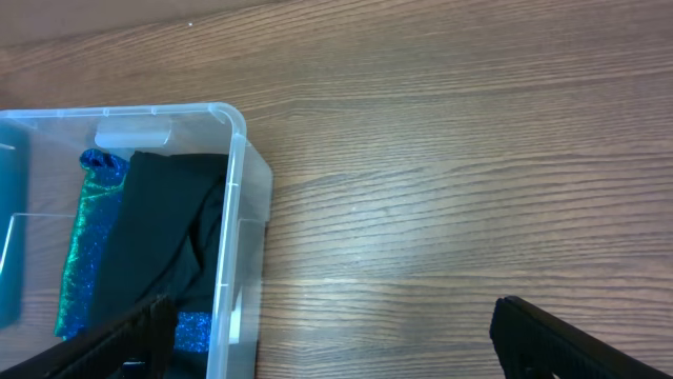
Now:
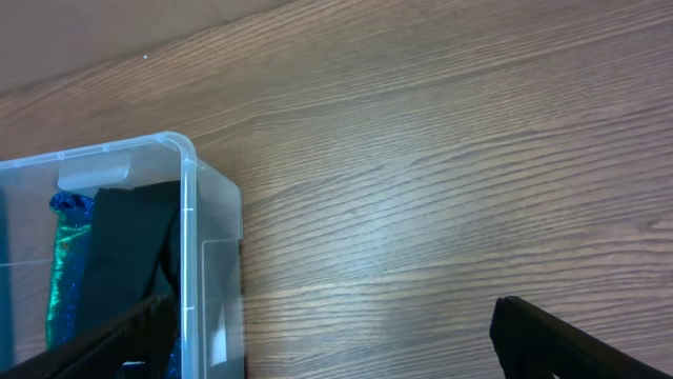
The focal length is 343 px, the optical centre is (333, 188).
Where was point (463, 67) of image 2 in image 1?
[515, 81]
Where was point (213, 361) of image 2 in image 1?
[229, 341]
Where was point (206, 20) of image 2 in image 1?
out of view
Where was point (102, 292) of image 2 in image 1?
[126, 255]
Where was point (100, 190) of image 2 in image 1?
[136, 152]
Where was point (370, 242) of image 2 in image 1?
[399, 243]
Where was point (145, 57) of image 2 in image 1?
[190, 24]
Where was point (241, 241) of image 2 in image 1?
[267, 224]
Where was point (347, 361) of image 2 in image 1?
[361, 359]
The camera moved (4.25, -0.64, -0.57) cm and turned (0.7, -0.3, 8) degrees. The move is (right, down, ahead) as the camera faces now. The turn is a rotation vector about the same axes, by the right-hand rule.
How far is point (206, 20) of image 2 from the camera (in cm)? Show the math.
Same point in image 1: out of view, so can't triangulate
Depth by eye ~ 47.8 cm
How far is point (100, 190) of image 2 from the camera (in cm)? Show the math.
Same point in image 1: (136, 152)
Lens distortion: small
Without the rotation = (136, 152) rotated by (-0.7, 0.3, -8) degrees = (136, 184)
Parallax in x = 136 - 100 = 36 px
Pixels from centre = 136 - 333 = -197 px
Depth = (focal length * move right - pixels from centre * move ahead) / parallax = (343 * 4.25 - (-197) * (-0.57)) / 36 = (1457.75 - 112.29) / 36 = 1345.46 / 36 = 37.4 cm
